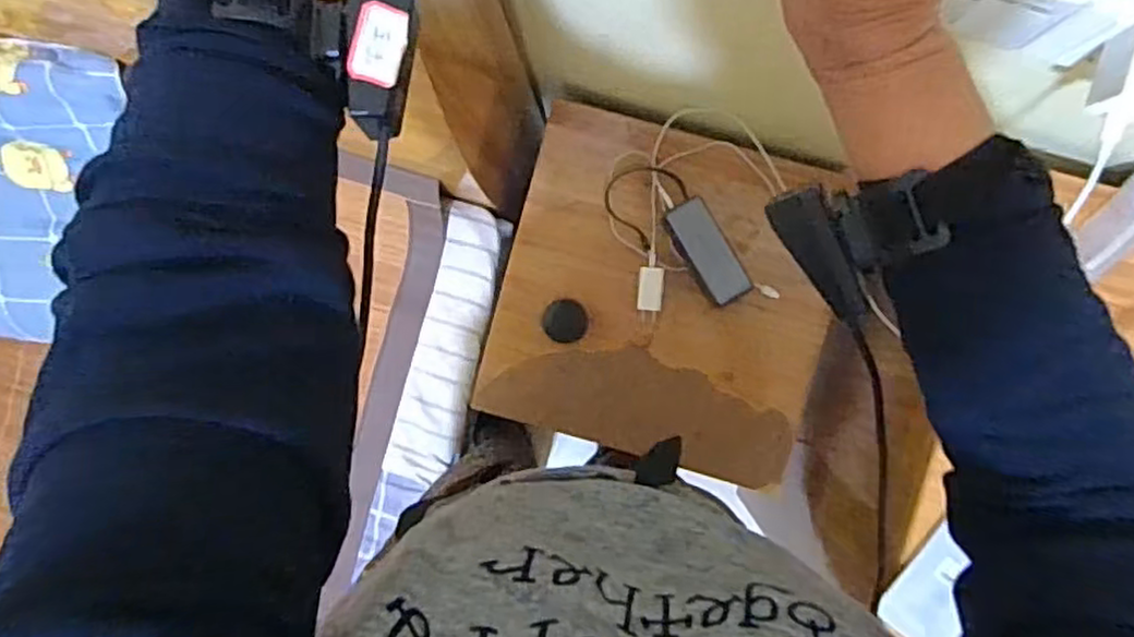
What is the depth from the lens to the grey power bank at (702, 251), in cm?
87.7
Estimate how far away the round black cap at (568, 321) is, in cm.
91.9
